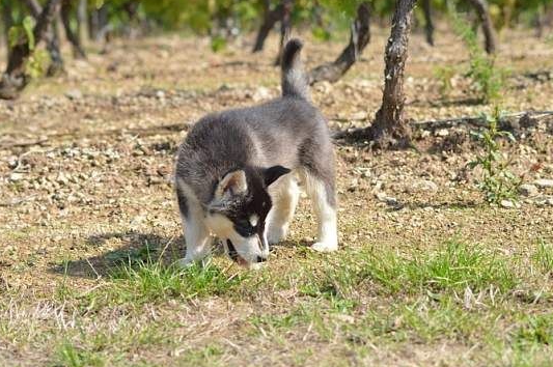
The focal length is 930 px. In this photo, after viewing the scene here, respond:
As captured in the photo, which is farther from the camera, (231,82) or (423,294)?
(231,82)

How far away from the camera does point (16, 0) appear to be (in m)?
23.6

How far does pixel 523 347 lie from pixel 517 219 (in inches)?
95.5

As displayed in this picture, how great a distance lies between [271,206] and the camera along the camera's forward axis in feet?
19.1

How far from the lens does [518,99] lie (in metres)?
11.2

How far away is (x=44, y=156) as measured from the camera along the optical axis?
900 cm

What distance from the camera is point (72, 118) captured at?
463 inches

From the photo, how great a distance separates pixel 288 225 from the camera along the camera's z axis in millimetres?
7054

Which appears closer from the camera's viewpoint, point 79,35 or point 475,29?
point 475,29

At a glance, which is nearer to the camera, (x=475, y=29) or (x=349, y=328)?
(x=349, y=328)

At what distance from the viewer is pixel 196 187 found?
5.97 m

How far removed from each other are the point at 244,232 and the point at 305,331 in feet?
3.52

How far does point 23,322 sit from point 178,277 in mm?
950

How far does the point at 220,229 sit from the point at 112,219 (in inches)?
69.5

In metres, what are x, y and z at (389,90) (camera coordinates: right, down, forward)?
(1.01, -0.83, 8.26)

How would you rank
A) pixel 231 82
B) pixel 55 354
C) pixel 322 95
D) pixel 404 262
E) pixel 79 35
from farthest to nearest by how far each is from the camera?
pixel 79 35 → pixel 231 82 → pixel 322 95 → pixel 404 262 → pixel 55 354

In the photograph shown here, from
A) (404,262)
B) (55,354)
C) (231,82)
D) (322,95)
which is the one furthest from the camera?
(231,82)

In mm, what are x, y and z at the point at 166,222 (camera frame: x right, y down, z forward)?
(-865, 306, 7283)

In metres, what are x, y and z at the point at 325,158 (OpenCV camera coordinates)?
(0.35, -0.18, 6.68)

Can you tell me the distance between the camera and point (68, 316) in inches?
209

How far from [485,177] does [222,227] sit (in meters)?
2.43

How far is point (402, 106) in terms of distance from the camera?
839cm

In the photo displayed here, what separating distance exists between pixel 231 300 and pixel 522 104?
635 cm
